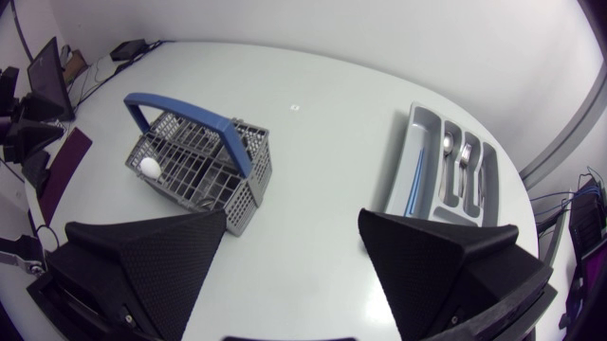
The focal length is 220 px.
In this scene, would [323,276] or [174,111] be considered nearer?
[174,111]

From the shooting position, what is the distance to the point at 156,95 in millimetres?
224

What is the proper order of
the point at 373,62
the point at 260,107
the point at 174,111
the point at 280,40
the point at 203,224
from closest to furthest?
the point at 203,224, the point at 174,111, the point at 260,107, the point at 373,62, the point at 280,40

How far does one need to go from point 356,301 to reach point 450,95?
682 millimetres

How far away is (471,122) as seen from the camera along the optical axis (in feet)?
1.65

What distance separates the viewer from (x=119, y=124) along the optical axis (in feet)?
1.64

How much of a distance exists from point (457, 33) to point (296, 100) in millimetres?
514

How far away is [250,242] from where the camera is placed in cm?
34.0

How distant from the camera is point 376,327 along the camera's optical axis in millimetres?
255

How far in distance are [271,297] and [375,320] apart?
176mm

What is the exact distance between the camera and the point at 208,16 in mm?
635

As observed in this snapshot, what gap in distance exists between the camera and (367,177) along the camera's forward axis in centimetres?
40.8

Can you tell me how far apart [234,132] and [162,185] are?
150 mm

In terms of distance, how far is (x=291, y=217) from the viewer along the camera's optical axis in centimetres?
36.6

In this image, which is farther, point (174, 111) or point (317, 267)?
point (317, 267)

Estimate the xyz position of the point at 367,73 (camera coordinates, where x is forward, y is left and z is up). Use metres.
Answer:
(0.597, -0.222, 0.264)

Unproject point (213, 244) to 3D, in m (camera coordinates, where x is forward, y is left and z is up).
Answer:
(0.086, 0.036, -0.038)
